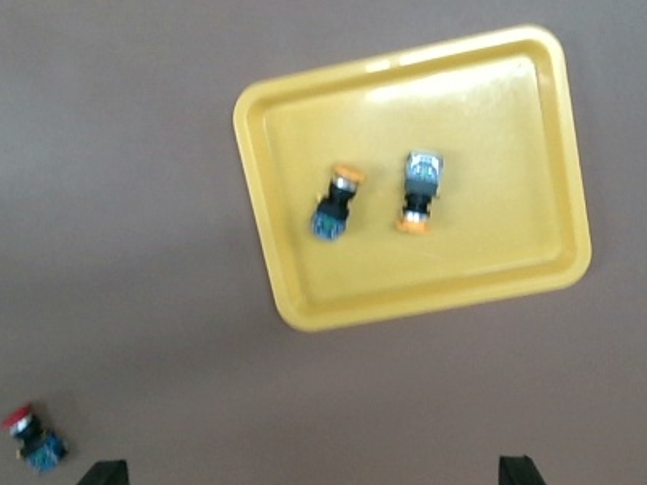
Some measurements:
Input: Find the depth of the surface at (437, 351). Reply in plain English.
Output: From the viewpoint of this photo, the surface at (437, 351) is 691 millimeters away.
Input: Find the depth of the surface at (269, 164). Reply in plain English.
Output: From the viewpoint of this photo, the surface at (269, 164) is 669 millimeters away.
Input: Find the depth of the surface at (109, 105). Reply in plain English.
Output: From the viewpoint of this photo, the surface at (109, 105) is 689 millimeters away.
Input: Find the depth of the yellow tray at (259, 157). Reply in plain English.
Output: From the viewpoint of this photo, the yellow tray at (259, 157) is 658 millimeters away.
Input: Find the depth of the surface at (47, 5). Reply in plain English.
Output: From the viewpoint of this photo, the surface at (47, 5) is 676 millimeters away.
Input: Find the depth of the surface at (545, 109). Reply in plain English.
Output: From the viewpoint of this photo, the surface at (545, 109) is 621 millimeters away.
